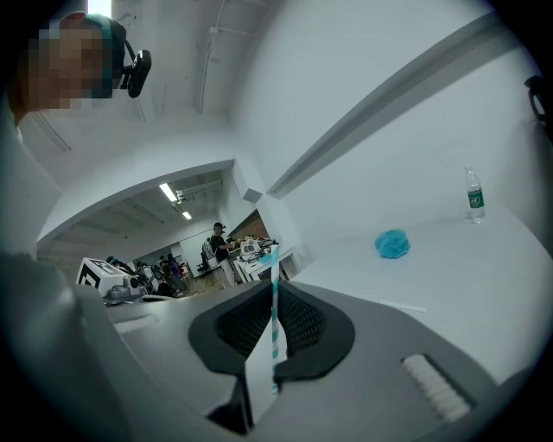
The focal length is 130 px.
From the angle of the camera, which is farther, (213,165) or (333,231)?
(213,165)

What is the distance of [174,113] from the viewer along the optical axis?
139.8 cm

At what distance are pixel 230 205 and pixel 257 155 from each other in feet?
8.348

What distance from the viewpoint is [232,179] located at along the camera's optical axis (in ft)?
9.281

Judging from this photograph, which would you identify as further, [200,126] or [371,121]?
[200,126]

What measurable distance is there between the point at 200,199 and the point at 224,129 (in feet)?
12.907

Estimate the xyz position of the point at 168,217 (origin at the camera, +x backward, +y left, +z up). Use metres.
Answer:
(-4.636, 4.590, 0.030)

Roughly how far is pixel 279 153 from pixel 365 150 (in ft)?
2.545

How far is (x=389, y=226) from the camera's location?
739mm

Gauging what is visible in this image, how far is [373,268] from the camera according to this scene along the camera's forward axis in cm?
43.0

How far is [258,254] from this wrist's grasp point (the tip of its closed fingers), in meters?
1.299

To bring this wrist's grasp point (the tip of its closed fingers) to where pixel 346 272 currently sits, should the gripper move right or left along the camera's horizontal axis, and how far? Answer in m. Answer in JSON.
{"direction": "right", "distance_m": 0.313}

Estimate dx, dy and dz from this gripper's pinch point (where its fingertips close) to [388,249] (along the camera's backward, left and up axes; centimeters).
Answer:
(-31.8, -45.8, -7.3)

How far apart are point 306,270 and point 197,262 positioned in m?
5.566

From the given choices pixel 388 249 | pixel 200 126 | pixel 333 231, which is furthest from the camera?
pixel 200 126

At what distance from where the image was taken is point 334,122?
2.181 feet

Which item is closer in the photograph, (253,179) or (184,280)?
(253,179)

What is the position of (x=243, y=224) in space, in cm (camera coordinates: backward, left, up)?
(-365.2, 95.5, -20.2)

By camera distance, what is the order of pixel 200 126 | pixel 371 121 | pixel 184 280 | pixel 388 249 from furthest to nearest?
pixel 184 280
pixel 200 126
pixel 371 121
pixel 388 249

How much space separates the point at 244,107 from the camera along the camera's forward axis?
1.389 metres

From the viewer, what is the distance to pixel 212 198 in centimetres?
507.6

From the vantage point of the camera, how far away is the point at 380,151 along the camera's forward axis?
63.2cm

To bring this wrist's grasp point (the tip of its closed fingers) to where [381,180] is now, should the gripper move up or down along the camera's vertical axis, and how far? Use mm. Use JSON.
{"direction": "up", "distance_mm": 293}

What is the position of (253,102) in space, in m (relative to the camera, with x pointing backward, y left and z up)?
(-1.207, 0.267, 1.342)

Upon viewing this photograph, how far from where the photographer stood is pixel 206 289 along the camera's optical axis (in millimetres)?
3461

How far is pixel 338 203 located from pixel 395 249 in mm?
690

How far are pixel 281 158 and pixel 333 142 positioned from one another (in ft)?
1.719
